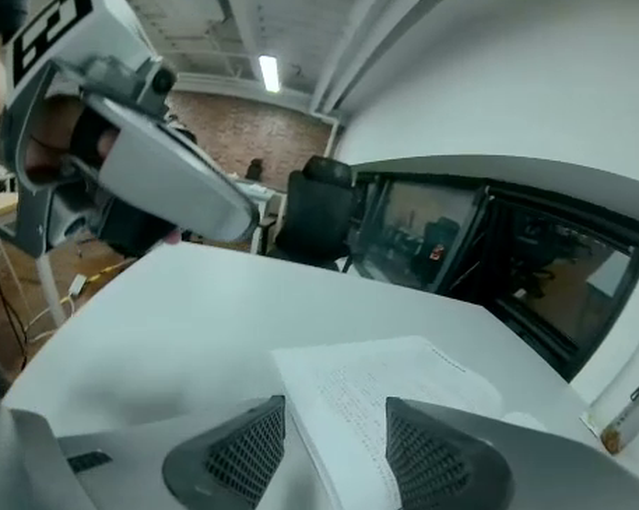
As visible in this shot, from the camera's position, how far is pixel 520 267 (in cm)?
112.8

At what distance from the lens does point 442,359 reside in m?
0.28

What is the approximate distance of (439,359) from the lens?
0.897 ft

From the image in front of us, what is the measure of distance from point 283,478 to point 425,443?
117mm

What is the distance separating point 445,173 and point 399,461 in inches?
68.62

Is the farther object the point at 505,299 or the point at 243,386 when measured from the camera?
the point at 505,299

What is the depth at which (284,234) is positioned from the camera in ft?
4.79

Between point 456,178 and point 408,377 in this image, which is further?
point 456,178

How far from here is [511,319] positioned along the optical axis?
42.91 inches

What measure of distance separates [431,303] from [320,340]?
38.5 cm

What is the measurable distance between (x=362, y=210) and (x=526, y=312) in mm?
2206

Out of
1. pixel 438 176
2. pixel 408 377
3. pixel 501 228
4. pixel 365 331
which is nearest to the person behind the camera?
pixel 408 377

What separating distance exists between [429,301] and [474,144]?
0.90m

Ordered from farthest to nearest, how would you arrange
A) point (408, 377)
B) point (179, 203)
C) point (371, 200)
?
point (371, 200) → point (408, 377) → point (179, 203)

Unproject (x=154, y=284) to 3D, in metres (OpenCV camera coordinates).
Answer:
(-0.241, 0.034, 0.265)

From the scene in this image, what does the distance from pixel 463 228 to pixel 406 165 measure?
85.6 cm

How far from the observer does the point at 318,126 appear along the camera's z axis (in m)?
3.96

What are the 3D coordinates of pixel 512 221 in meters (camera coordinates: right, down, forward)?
(1.162, -0.257, 1.022)

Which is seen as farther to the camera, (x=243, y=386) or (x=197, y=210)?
(x=243, y=386)

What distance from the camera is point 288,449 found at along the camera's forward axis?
11.7cm

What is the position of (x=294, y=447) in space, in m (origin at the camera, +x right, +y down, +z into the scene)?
(-0.022, 0.145, 0.119)

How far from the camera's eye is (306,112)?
3838 millimetres

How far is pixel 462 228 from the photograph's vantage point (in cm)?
115.4
